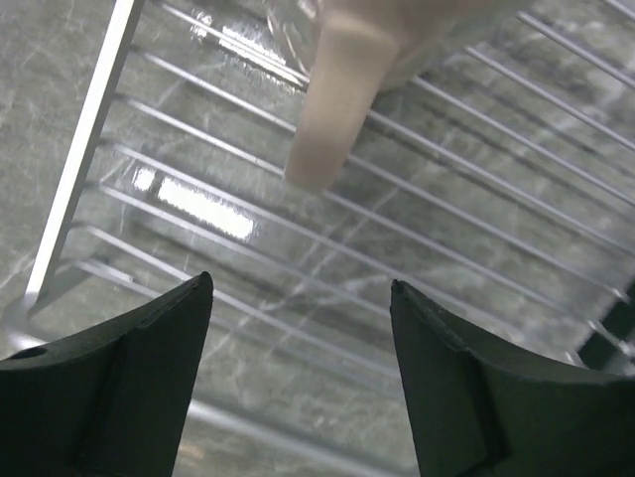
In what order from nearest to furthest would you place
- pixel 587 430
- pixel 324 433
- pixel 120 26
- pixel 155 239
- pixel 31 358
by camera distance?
pixel 587 430
pixel 31 358
pixel 120 26
pixel 155 239
pixel 324 433

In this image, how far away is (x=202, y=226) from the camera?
0.255m

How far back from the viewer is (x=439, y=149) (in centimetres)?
24.3

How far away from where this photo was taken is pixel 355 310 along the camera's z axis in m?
0.275

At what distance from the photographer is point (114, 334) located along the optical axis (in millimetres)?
89

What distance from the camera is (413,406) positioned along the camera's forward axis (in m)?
0.117

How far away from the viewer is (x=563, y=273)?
0.882 feet

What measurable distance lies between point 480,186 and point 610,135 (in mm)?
85

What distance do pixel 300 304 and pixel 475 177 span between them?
5.67 inches

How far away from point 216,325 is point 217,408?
0.320 feet

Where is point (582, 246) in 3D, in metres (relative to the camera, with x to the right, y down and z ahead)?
(0.183, 0.004, 0.263)

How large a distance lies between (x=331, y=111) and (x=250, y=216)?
6.05 inches

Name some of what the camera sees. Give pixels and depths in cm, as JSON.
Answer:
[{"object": "tan mug", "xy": [337, 89], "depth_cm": 10.1}]

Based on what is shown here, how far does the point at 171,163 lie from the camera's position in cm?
24.2

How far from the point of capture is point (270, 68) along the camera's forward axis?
227 mm

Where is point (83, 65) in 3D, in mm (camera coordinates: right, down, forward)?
(-136, -103, 225)

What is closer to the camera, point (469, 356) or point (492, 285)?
point (469, 356)
